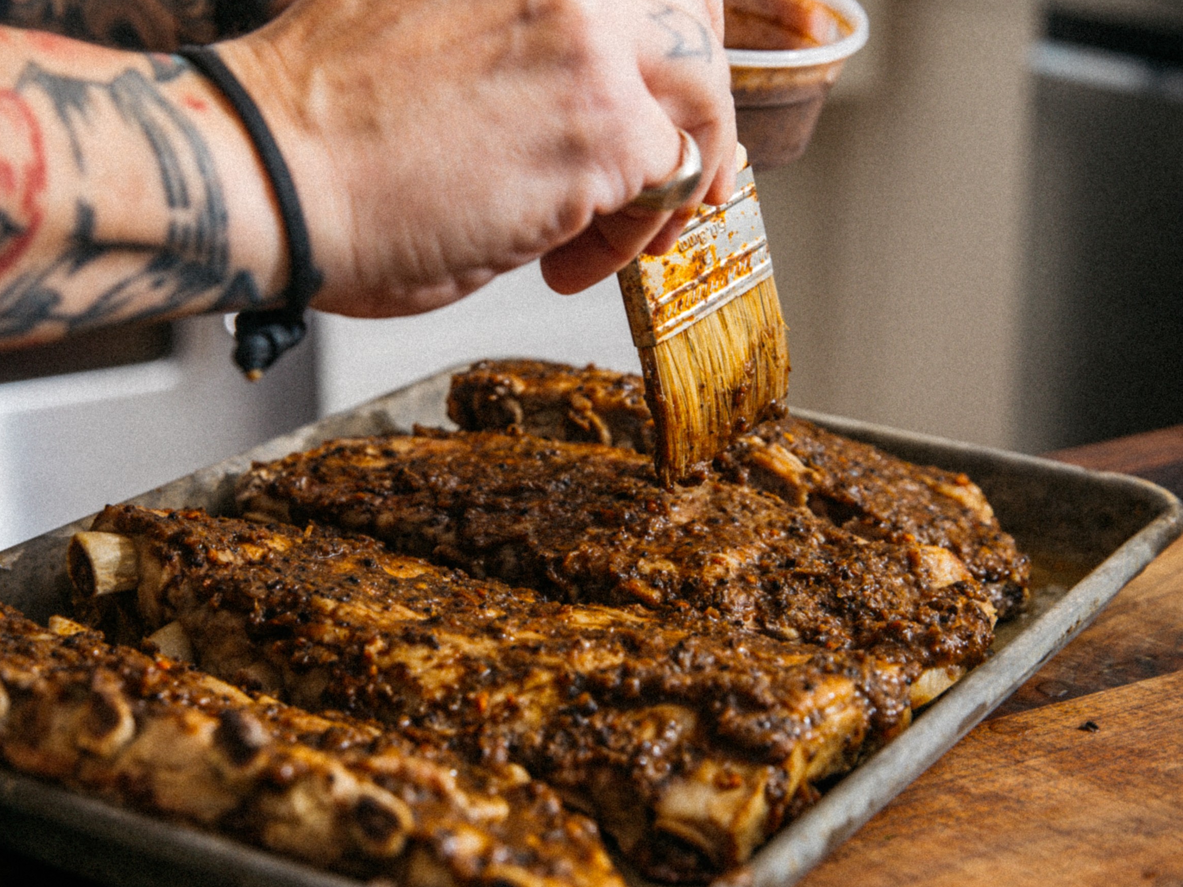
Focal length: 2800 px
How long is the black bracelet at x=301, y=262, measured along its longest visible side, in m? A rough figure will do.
Approximately 0.08 metres.

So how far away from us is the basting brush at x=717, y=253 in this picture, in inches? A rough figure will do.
Approximately 33 inches.

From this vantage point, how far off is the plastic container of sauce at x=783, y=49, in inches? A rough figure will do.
Approximately 35 inches.

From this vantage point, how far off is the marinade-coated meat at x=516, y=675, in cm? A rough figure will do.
Approximately 73 centimetres.

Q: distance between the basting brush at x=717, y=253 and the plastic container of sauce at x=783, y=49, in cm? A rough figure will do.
Approximately 9 centimetres.

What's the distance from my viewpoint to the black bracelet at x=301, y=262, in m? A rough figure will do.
Approximately 0.72 metres.

